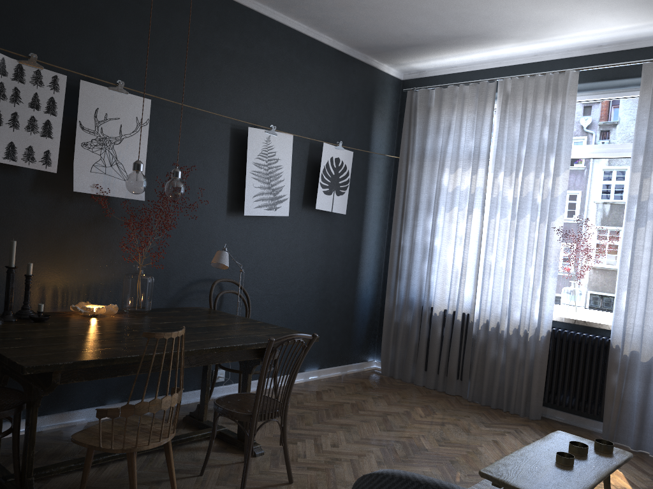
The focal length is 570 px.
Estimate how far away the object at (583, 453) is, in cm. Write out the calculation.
Edge pixels: (555, 459), (613, 444)
Real span: about 23.5 cm
Span in the image = sqrt((613 - 555)^2 + (459 - 444)^2) = 60 px
Distance = focal length * real span / span in the image = 570 * 23.5 / 60 = 223.2 cm
